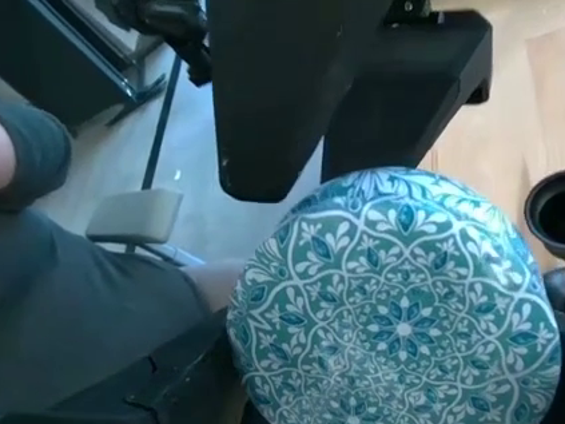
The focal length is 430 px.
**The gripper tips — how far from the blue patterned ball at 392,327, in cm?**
3.3

